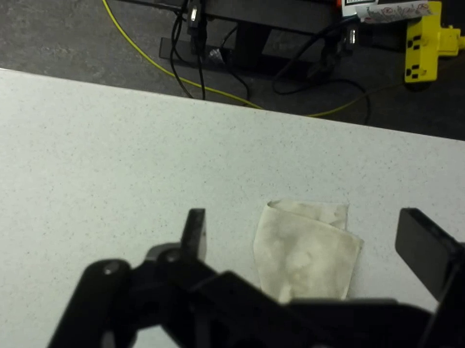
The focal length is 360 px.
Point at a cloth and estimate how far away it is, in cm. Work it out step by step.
Position in the image: (305, 248)
Endpoints: (254, 248), (357, 258)
Size in the image = sqrt((357 - 254)^2 + (258 - 248)^2) = 103 px
Physical size ≈ 14.4 cm
Distance = focal length * physical size / size in the image = 360 * 14.4 / 103 = 50.3 cm
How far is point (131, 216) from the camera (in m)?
0.52
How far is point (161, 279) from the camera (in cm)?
10.9
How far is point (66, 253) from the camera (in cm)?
52.0
